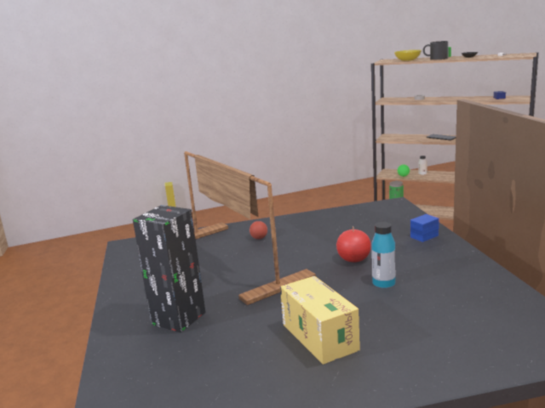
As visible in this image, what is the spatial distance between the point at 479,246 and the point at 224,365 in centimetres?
87.4

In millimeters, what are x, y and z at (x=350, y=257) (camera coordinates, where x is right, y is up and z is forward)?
(158, -108, 1129)

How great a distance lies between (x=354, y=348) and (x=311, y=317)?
0.087m

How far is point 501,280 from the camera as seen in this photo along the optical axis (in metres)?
1.037

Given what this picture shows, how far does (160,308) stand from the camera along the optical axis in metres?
0.956

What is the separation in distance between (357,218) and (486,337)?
55.3 cm

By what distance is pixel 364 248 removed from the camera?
1124 mm

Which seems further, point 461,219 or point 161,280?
point 461,219

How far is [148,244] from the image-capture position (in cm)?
91.6

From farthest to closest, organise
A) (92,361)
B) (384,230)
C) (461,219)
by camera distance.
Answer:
(461,219), (384,230), (92,361)

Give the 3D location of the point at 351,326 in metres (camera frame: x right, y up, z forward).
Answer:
(0.119, -0.187, 0.841)

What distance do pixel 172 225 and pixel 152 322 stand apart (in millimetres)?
199

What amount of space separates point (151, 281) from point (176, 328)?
0.303ft

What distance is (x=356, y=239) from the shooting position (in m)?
1.124

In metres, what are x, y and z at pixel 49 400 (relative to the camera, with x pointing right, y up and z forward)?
(-0.863, -0.764, 2.123)

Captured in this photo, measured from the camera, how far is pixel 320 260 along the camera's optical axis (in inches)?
46.31

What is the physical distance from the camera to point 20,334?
2604mm

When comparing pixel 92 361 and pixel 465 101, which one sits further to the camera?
pixel 465 101

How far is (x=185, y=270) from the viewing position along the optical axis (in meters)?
0.943

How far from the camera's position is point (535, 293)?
0.982 metres

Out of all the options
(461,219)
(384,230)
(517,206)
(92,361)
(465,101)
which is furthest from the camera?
(461,219)

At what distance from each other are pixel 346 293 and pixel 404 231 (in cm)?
31.9
